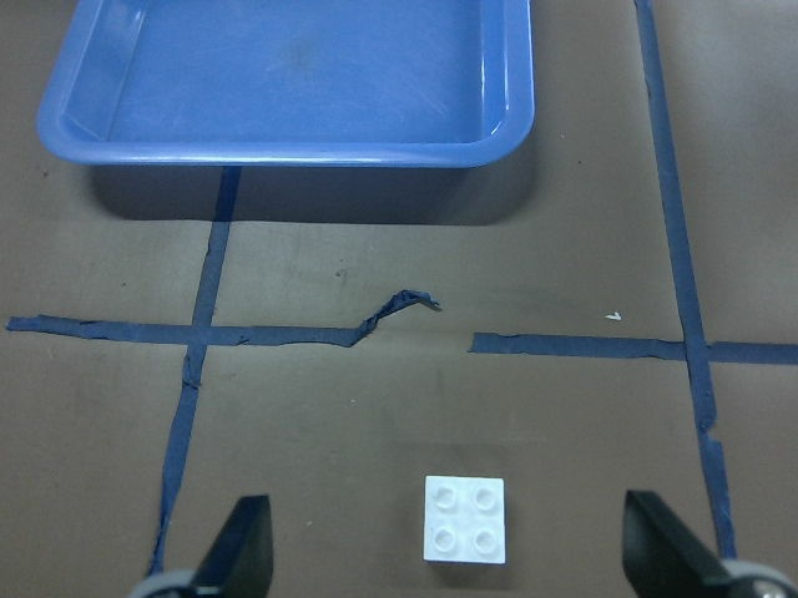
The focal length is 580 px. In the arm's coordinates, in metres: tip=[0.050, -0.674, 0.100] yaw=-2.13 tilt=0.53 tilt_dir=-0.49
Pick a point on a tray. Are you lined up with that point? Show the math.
Tray: at (162, 81)
Going straight down, the gripper lands at: (441, 528)
Offset right in the picture ≈ -0.160 m
Offset up in the picture ≈ 0.257 m
Picture right, in the arm's axes = (cos(yaw), sin(yaw)) = (cos(-2.13), sin(-2.13)) = (-0.531, -0.848)
Picture up, in the arm's axes = (-sin(yaw), cos(yaw)) = (0.848, -0.531)
Move = offset right · picture right + offset up · picture up = -0.160 · (-0.531, -0.848) + 0.257 · (0.848, -0.531) = (0.303, -0.001) m
New position = tip + move = (0.050, -0.674) + (0.303, -0.001) = (0.353, -0.675) m
Length of the move = √(0.303² + (-0.001)²) = 0.303 m
Lined up (within 0.02 m)? 0.303 ≥ 0.02, so no
